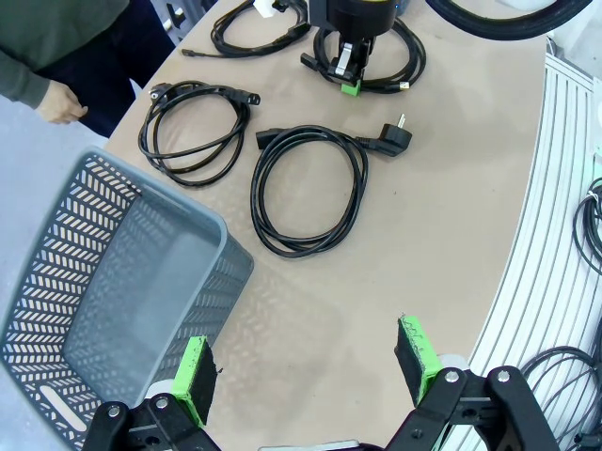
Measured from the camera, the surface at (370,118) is 426 mm away.
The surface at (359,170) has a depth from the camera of 395 mm.
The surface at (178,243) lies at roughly 414 mm from the camera.
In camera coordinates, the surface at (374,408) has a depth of 340 mm.
